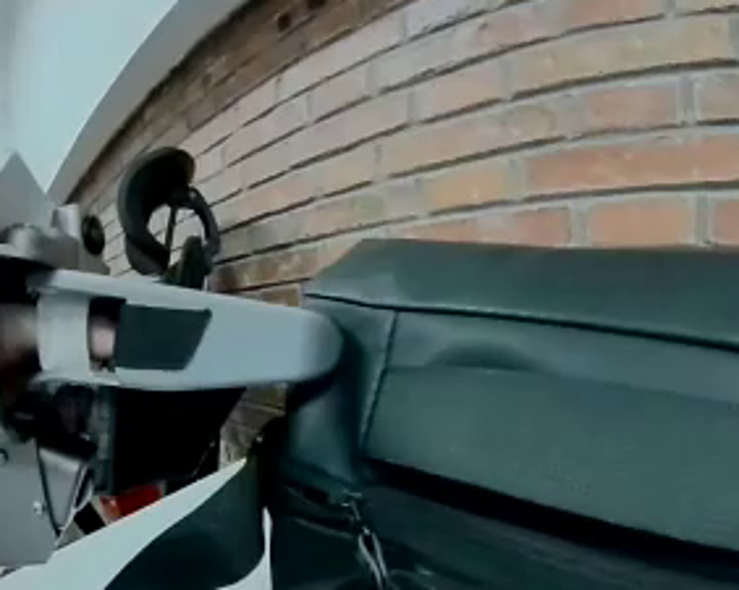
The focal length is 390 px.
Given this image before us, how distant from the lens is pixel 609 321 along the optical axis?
10.5 centimetres

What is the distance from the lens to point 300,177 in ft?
2.052

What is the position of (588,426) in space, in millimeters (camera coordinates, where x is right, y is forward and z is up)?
(62, 97, -35)

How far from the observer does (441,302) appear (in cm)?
13.6

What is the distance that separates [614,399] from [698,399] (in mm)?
24

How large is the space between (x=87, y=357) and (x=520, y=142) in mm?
433

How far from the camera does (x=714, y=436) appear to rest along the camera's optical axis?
7.9 cm

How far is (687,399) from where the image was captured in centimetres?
8.7

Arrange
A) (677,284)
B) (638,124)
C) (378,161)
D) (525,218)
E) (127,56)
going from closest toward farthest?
(677,284)
(638,124)
(525,218)
(378,161)
(127,56)

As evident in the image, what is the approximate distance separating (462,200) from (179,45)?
2.103ft

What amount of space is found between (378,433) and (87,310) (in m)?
0.103

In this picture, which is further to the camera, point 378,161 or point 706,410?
point 378,161

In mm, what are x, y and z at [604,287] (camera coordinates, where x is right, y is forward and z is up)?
(68, 106, 5)

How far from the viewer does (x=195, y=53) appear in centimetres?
76.9

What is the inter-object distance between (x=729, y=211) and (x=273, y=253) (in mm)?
628

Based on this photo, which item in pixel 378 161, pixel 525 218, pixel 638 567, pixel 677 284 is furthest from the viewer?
pixel 378 161

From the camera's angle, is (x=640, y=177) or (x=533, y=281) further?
(x=640, y=177)

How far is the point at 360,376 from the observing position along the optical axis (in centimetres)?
13.7

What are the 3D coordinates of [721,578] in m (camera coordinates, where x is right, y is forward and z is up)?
(0.096, 0.065, -0.071)

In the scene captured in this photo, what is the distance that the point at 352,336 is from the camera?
146 mm

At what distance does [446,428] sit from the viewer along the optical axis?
116 millimetres

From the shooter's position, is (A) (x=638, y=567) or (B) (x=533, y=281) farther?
(B) (x=533, y=281)

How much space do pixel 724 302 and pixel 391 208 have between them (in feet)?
1.482
